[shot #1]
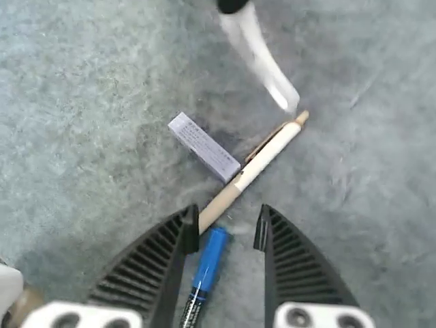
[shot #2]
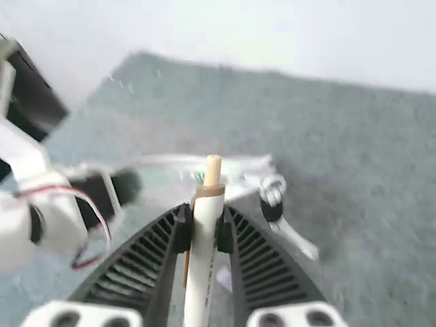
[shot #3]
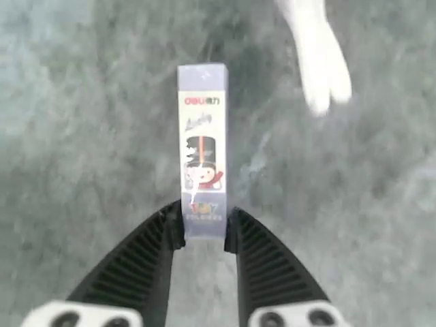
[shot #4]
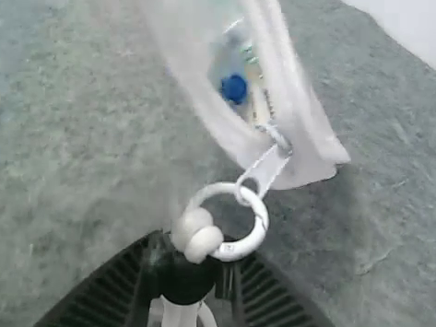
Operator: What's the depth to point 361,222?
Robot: 0.262 meters
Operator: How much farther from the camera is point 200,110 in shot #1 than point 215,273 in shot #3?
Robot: 0.075 meters
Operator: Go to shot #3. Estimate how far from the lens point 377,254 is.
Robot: 0.161 meters
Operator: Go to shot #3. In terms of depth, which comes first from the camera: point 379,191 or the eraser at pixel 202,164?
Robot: The eraser at pixel 202,164
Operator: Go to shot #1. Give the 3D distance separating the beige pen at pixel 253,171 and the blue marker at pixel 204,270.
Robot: 0.073 meters
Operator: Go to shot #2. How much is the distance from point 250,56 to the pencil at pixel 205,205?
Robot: 0.578 meters
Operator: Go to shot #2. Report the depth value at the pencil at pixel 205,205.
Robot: 0.125 meters
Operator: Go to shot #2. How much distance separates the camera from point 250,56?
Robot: 0.646 meters
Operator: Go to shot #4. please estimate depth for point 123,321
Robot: 0.093 meters
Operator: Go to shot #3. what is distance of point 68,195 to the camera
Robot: 0.150 meters
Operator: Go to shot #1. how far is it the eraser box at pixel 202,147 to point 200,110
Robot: 0.039 meters
